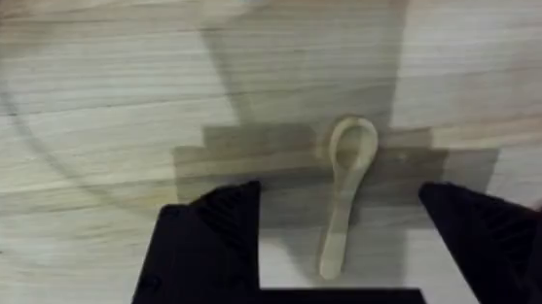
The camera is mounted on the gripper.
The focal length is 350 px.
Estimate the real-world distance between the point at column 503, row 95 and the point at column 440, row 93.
3.3 centimetres
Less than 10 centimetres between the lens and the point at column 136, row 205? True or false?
false
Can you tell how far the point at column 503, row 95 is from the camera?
18.9 centimetres
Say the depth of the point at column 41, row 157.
19.3 centimetres
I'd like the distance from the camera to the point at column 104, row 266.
22.7 centimetres
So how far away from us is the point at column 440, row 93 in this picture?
18.7 centimetres
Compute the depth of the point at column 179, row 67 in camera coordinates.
17.6 centimetres
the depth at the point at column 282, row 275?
23.6 centimetres
